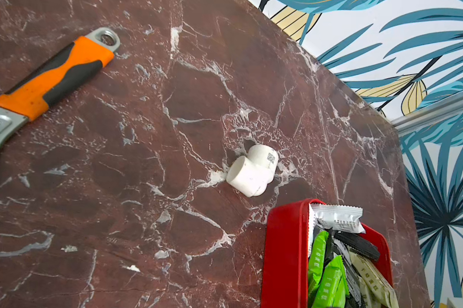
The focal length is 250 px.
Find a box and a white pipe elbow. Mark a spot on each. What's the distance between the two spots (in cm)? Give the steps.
Box: at (284, 283), depth ≈ 25.8 cm
White pipe elbow: at (250, 172), depth ≈ 27.0 cm
Difference in the image plane ≈ 11.3 cm
Depth difference = 27.0 − 25.8 = 1.2 cm
Distance = √(difference in the image plane² + depth difference²) = √(11.3² + 1.2²) = 11.4 cm
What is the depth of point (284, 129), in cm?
38.3
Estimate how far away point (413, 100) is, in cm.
65.1
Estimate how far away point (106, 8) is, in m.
0.256
